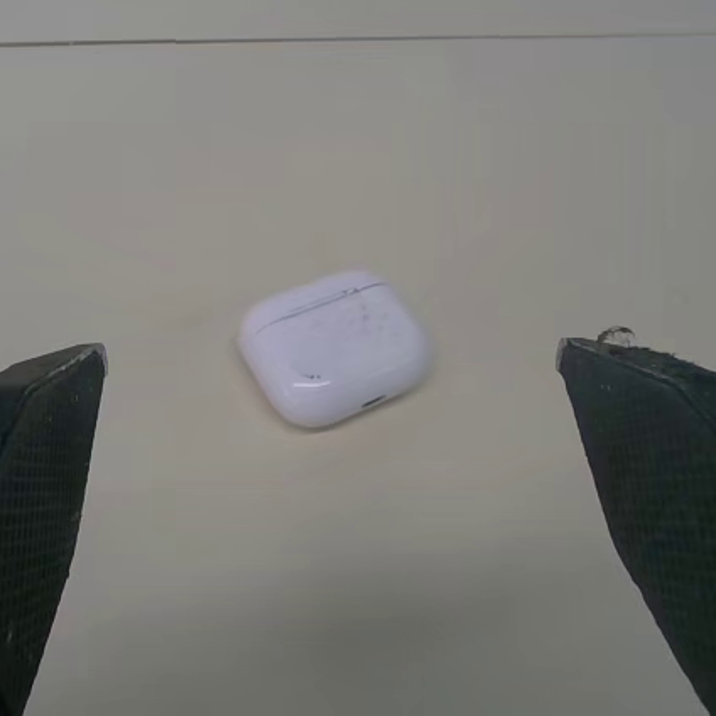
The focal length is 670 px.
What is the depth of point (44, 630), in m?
0.07
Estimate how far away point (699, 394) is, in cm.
7.1
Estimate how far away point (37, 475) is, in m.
0.07
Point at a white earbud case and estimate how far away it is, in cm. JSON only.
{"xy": [335, 345], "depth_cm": 19.2}
